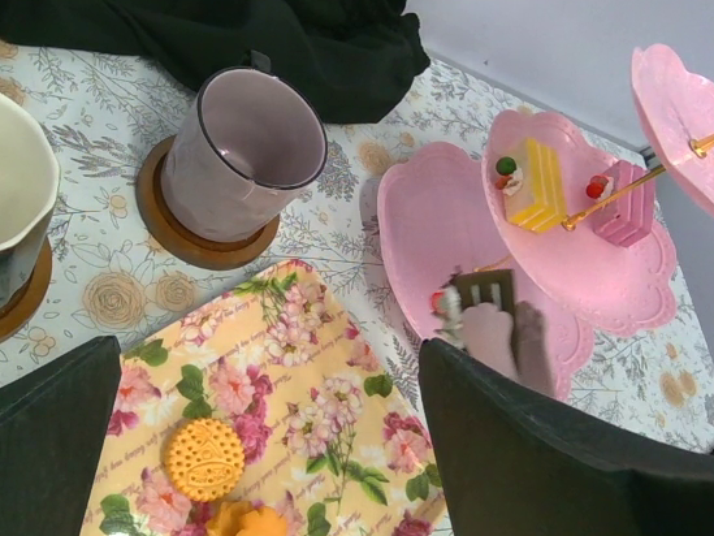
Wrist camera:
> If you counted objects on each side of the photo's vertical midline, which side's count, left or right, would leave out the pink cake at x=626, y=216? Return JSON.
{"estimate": "left"}
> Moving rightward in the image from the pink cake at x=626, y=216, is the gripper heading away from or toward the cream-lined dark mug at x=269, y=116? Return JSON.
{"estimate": "away from"}
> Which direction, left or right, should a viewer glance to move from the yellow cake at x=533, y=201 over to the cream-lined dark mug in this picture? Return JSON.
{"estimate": "left"}
